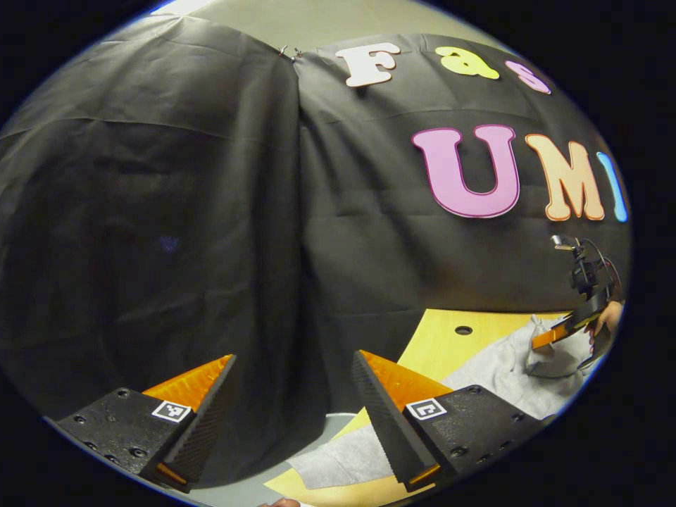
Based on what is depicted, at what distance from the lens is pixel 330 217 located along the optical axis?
0.740 meters

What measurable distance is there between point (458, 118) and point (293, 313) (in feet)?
2.747

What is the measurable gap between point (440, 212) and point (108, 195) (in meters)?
0.775

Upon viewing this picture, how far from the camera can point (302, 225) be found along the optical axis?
29.09 inches

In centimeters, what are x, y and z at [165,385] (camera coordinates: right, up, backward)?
(-8.3, -7.8, -7.0)

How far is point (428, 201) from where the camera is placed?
62.6cm

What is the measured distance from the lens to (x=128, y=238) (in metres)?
0.231

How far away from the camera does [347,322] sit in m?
0.790

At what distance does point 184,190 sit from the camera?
0.322 metres

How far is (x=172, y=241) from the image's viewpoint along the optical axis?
30.5 cm

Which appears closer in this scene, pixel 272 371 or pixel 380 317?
pixel 272 371

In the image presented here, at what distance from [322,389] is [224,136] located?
1.090 meters

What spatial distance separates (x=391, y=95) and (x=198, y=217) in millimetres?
725

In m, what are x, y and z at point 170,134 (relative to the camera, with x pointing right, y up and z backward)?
(-0.292, 0.256, -0.273)

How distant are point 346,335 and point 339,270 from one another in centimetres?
29.6

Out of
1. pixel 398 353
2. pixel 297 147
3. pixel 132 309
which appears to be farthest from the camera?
pixel 398 353

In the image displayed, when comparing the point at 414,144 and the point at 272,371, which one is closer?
the point at 272,371

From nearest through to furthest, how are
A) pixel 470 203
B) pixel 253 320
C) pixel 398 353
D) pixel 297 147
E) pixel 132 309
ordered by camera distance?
pixel 132 309
pixel 253 320
pixel 470 203
pixel 297 147
pixel 398 353

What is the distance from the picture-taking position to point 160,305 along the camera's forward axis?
0.905 feet

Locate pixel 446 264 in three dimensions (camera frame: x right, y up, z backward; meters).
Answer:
(0.342, -0.036, -0.645)

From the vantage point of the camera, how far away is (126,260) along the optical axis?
0.748ft

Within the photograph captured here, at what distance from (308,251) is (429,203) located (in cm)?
43.1

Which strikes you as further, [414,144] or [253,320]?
[414,144]
